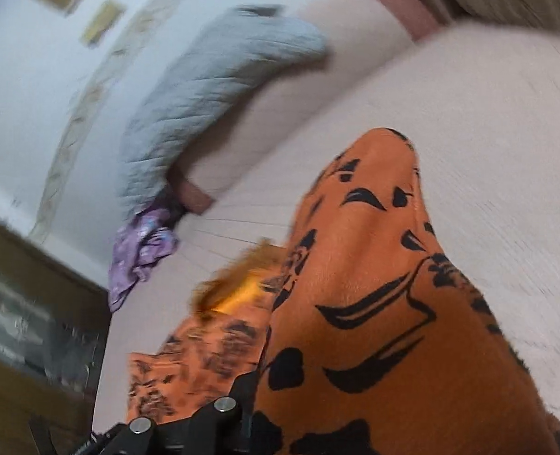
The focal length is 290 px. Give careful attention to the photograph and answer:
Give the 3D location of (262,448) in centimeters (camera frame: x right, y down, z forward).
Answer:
(-0.6, 5.4, 5.5)

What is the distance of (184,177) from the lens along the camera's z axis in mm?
703

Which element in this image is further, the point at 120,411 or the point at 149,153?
the point at 149,153

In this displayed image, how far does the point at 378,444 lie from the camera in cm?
4.0

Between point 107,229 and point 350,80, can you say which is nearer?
point 350,80

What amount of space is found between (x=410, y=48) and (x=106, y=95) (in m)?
0.960

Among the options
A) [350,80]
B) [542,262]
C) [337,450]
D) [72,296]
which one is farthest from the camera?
[72,296]

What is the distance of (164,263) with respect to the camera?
72.1 centimetres

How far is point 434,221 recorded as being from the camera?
21.0 centimetres

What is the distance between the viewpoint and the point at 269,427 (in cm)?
5.8

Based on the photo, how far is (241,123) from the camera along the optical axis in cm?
62.7

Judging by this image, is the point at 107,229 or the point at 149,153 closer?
the point at 149,153

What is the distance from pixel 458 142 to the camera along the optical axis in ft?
0.794

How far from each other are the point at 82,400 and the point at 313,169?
1.287 meters

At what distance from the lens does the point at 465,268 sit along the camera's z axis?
0.165 metres

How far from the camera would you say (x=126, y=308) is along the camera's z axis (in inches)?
30.94

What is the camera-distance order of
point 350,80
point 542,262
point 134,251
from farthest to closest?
1. point 134,251
2. point 350,80
3. point 542,262

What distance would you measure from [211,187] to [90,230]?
2.871ft

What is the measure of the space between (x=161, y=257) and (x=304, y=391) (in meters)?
0.743

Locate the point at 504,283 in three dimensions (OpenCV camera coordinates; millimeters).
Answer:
(141, 30, 137)

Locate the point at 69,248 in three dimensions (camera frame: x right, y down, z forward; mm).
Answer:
(-1114, 56, 1201)

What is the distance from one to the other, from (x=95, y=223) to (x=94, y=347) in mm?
581

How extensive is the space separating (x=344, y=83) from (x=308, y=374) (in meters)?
0.631
